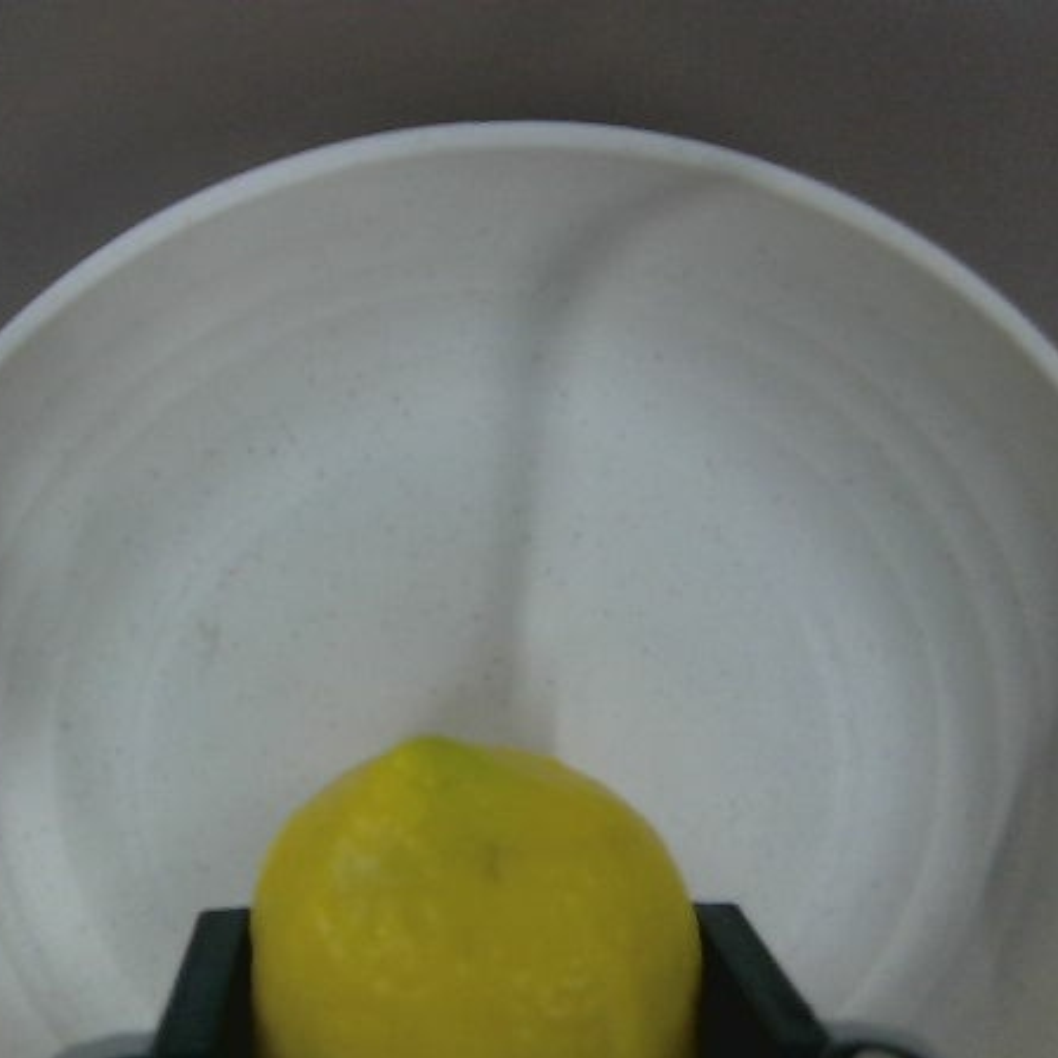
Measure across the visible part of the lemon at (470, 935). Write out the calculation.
Real size ≈ 5.3 cm
Opposite edges: (253, 935), (697, 935)
Apparent size = 697 - 253 = 444 px
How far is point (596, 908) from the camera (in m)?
0.121
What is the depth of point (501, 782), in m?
0.129
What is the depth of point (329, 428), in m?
0.165
